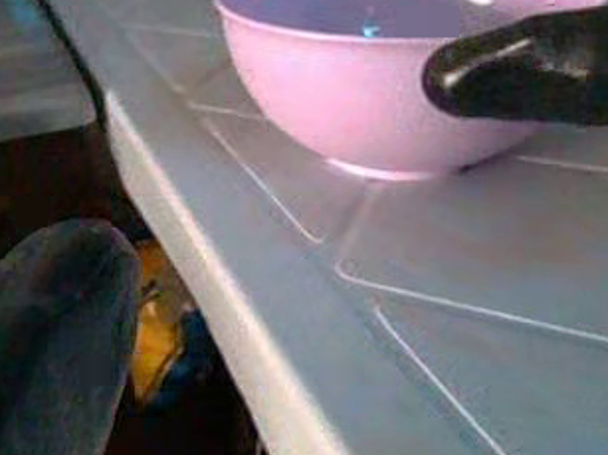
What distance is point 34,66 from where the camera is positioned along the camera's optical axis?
438mm

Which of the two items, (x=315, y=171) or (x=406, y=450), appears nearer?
(x=406, y=450)

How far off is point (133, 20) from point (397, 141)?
311mm

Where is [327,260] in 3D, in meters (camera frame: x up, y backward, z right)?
(-0.010, -0.248, 0.007)

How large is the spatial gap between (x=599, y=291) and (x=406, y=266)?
57 mm

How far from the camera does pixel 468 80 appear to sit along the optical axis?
188 millimetres

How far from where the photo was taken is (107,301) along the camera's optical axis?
3.55 inches

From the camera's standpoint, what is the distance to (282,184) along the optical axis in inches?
11.67

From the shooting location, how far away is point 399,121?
10.29 inches

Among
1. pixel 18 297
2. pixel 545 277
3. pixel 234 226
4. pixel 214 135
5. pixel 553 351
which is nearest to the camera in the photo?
pixel 18 297

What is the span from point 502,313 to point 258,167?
12.7 centimetres

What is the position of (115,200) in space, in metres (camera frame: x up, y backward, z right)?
(0.015, -0.446, -0.104)

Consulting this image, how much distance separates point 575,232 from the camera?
25.6 centimetres

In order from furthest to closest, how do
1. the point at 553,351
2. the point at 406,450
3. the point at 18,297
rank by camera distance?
the point at 553,351
the point at 406,450
the point at 18,297

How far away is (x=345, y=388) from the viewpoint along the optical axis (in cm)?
19.6

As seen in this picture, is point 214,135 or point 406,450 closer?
point 406,450

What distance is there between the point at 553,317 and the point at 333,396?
67 mm

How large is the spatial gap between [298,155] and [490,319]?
0.128 meters

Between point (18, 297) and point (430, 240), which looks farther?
point (430, 240)

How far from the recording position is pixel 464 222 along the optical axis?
0.265 meters

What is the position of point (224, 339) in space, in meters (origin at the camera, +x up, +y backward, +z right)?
(-0.036, -0.257, -0.026)

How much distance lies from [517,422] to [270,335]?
0.072 metres

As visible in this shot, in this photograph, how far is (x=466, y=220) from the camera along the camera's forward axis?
0.266 m
